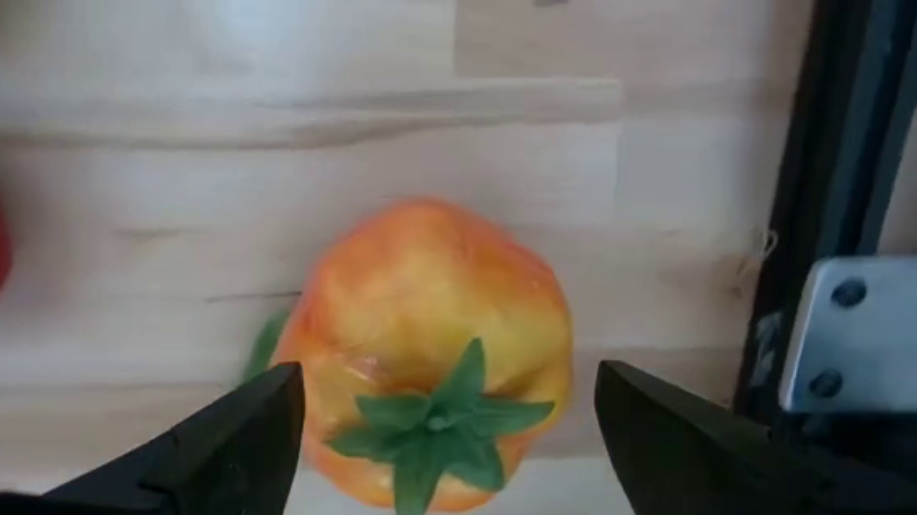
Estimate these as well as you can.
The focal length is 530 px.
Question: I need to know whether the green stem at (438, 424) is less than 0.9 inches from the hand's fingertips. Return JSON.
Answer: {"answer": true}

